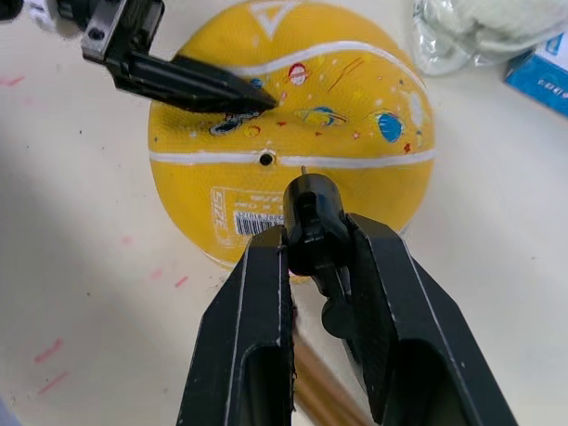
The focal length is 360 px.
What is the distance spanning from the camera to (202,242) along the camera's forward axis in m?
0.187

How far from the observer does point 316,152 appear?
164mm

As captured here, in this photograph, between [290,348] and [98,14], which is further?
[98,14]

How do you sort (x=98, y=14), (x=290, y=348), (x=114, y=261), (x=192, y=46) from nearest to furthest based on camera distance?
1. (x=290, y=348)
2. (x=98, y=14)
3. (x=192, y=46)
4. (x=114, y=261)

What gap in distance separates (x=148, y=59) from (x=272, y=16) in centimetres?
6.6

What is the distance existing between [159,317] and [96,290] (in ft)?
0.172

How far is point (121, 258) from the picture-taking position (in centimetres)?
28.6

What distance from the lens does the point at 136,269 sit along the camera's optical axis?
28.6 cm

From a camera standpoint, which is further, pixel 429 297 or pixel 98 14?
pixel 98 14

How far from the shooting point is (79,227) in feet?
0.940

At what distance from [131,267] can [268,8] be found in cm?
21.2

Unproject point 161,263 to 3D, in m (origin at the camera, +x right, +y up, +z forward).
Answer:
(-0.099, -0.040, 0.289)

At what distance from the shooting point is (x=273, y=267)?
0.250 ft

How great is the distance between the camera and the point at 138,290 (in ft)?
0.926

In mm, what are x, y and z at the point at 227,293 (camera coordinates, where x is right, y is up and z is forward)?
(-11, -16, 71)

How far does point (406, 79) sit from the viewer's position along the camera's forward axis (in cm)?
18.3

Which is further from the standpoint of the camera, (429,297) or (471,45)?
(471,45)

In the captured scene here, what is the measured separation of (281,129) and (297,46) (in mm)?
44

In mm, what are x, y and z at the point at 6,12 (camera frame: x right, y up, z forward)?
(-129, 93, 165)

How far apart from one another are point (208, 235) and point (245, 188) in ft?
0.109

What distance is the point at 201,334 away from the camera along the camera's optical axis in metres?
0.064

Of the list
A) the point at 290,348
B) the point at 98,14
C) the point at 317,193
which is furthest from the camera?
the point at 98,14

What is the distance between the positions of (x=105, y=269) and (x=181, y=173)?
15.2 centimetres
